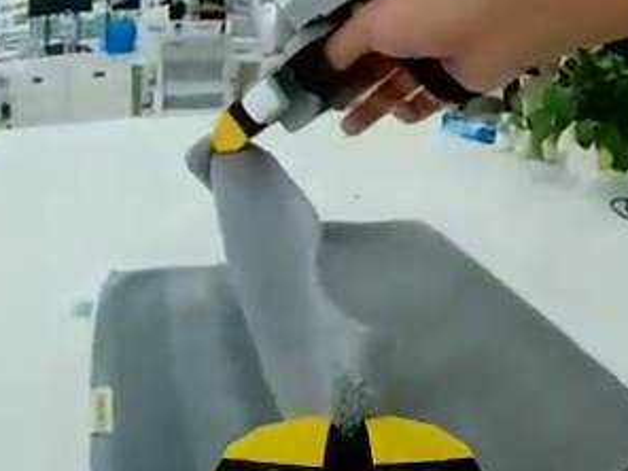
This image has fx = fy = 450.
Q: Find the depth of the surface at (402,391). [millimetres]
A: Relative to the camera, the surface at (402,391) sits at a depth of 299 mm.
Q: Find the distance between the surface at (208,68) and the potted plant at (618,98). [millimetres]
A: From the surface at (208,68) to the potted plant at (618,98) it is 2406 mm.
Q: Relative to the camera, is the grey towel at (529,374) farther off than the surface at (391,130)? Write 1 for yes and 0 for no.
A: 0
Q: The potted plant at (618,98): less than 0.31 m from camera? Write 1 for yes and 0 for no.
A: 0
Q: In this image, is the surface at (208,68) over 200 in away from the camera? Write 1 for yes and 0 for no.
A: 0
